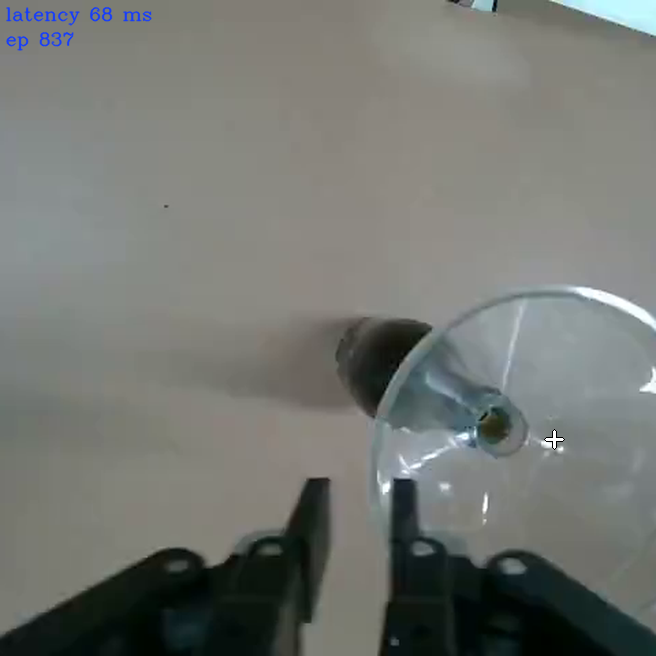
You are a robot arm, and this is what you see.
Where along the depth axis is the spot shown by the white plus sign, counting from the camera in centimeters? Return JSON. {"result_cm": 25.0}
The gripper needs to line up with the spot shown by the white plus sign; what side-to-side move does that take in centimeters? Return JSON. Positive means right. {"right_cm": 8.4}
